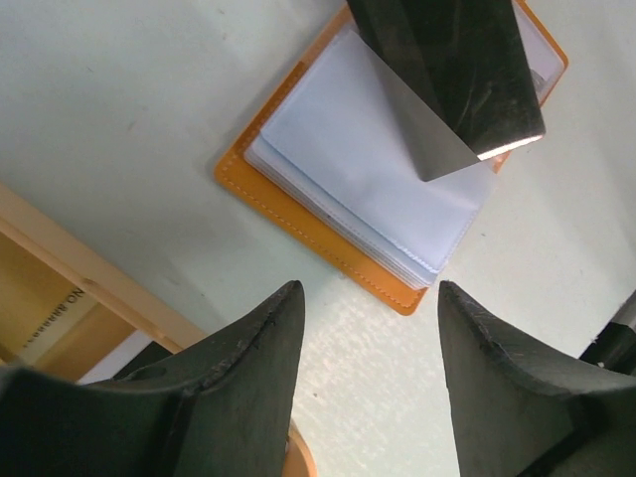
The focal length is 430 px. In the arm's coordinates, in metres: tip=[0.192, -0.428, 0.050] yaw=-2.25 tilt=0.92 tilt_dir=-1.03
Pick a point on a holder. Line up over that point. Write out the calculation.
Holder: at (386, 283)
Going straight down, the gripper lands at: (335, 278)
Gap right in the picture ≈ 0.021 m
Gap up in the picture ≈ -0.002 m
Picture right, in the arm's axes = (cos(yaw), sin(yaw)) = (cos(-2.25), sin(-2.25)) = (-0.628, -0.778)
Picture up, in the arm's axes = (-sin(yaw), cos(yaw)) = (0.778, -0.628)
Move = gap right × picture right + gap up × picture up = 0.021 × (-0.628, -0.778) + (-0.002) × (0.778, -0.628) = (-0.015, -0.015) m
Goal = tip + move = (0.192, -0.428) + (-0.015, -0.015) = (0.177, -0.443) m
Distance to move = √((-0.015)² + (-0.015)²) = 0.021 m
Lined up before the move (within 0.02 m)? 0.021 ≥ 0.02, so no
